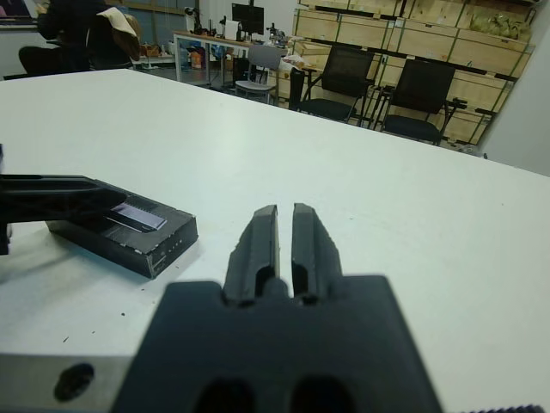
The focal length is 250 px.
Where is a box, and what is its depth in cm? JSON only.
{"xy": [143, 232], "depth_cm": 19.1}
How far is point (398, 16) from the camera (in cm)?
215.4
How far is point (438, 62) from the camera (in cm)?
212.1
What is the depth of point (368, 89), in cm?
231.0
